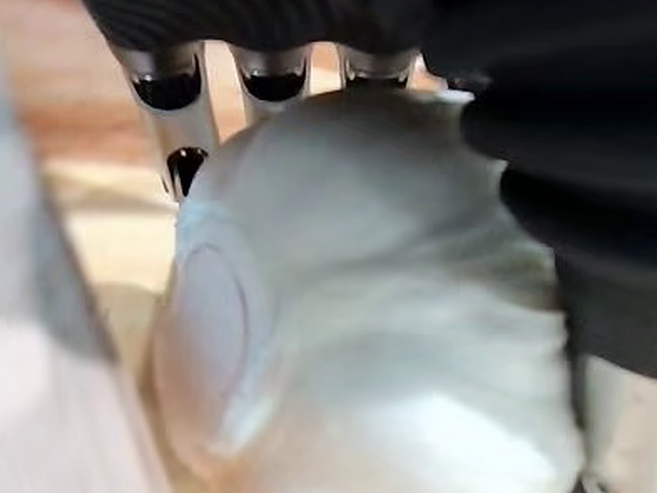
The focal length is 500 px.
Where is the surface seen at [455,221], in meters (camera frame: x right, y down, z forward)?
(0.023, -0.004, 0.094)

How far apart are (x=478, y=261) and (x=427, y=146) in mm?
25

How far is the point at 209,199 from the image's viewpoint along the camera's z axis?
0.375 ft

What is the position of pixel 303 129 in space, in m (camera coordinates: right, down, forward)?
(-0.005, -0.023, 0.106)

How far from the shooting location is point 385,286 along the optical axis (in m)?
0.09

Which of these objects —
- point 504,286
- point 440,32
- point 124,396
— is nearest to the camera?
point 440,32

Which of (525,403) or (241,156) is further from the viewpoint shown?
(241,156)

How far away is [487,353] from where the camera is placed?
86 mm

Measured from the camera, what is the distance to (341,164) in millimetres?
102

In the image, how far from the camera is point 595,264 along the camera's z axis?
6.8 centimetres

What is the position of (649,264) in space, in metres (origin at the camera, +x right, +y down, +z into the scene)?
(0.039, 0.002, 0.060)

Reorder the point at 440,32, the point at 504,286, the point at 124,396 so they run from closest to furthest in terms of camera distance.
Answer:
the point at 440,32, the point at 504,286, the point at 124,396

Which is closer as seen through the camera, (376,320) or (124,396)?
(376,320)

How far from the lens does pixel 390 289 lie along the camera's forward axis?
3.62 inches

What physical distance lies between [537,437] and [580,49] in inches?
2.42

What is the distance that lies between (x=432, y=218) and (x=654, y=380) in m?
0.04

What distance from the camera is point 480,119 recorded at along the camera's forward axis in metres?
0.07

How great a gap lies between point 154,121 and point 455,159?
0.08 meters

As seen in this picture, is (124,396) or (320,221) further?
(124,396)

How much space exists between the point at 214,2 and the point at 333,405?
0.07m

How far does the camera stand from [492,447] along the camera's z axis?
86 millimetres

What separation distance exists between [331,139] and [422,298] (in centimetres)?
3.7

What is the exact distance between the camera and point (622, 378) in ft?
0.25
